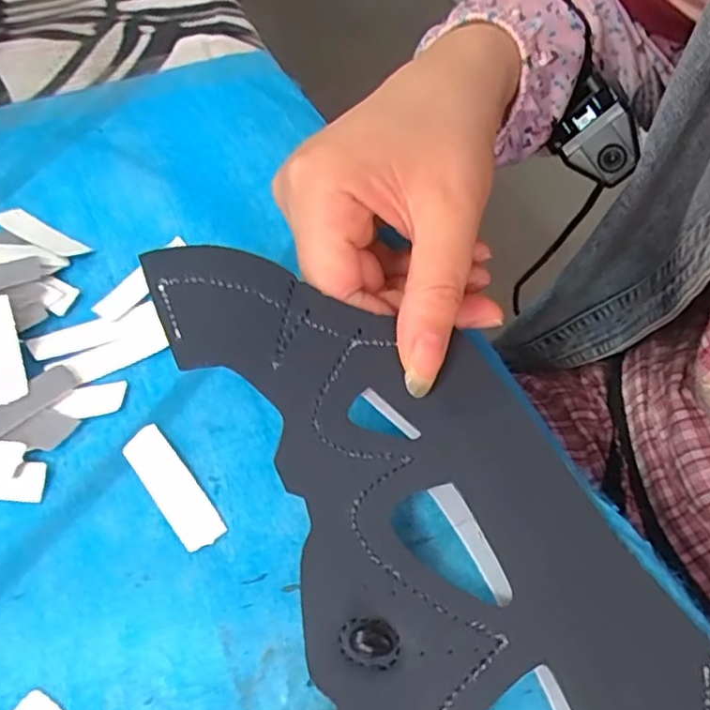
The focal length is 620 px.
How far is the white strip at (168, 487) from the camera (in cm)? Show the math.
Endpoints: (135, 433), (211, 545)
Physical span ≈ 4.3 cm
Span in pixels = √((211 − 135)² + (545 − 433)²) = 135 px
Depth = focal length × physical span / span in pixels = 620 × 4.3 / 135 = 19.7 cm
